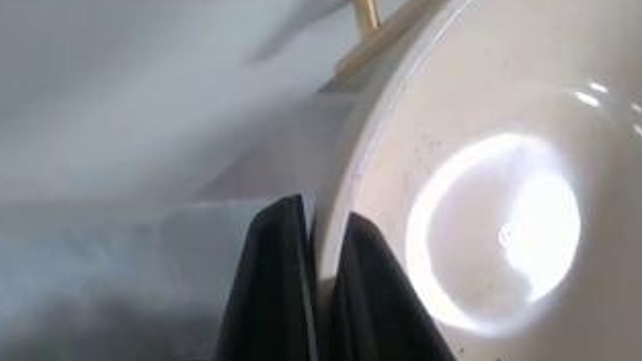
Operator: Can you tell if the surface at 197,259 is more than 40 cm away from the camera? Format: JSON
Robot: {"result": true}
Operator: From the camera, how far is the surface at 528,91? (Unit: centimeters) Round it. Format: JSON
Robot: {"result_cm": 17}
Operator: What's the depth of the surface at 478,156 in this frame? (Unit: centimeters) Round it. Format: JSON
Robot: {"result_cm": 18}
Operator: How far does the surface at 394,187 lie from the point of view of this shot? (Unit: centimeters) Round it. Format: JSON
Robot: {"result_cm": 16}
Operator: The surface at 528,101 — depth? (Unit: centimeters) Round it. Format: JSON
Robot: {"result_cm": 18}
